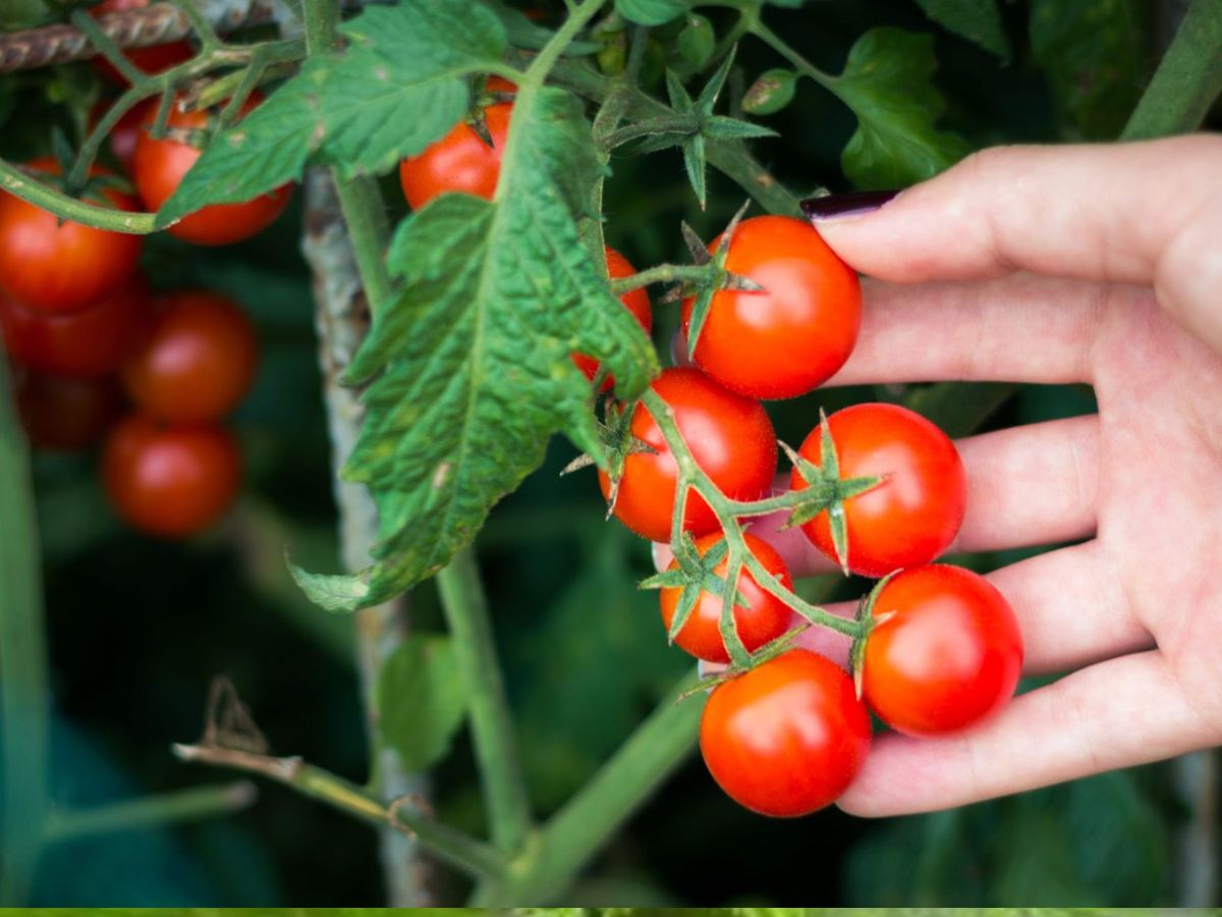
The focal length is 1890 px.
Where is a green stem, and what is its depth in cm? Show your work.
Pixel: (487, 702)
Edge pixels: (454, 555), (515, 851)
Apparent size = √((515 - 454)² + (851 - 555)²) = 302 px
Actual size ≈ 6.0 cm
Depth = focal length · actual size / apparent size = 1890 · 6.0 / 302 = 37.5 cm
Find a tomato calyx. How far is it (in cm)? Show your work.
Pixel: (826, 490)
Edge pixels: (820, 410), (844, 575)
Apparent size = √((844 - 820)² + (575 - 410)²) = 167 px
Actual size ≈ 2.7 cm
Depth = focal length · actual size / apparent size = 1890 · 2.7 / 167 = 30.6 cm
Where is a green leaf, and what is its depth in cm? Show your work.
Pixel: (485, 348)
Edge pixels: (375, 601), (576, 103)
Apparent size = √((576 - 375)² + (601 - 103)²) = 537 px
Actual size ≈ 7.7 cm
Depth = focal length · actual size / apparent size = 1890 · 7.7 / 537 = 27.1 cm
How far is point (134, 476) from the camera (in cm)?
43.7
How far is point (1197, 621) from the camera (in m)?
0.343
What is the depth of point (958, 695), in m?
0.310
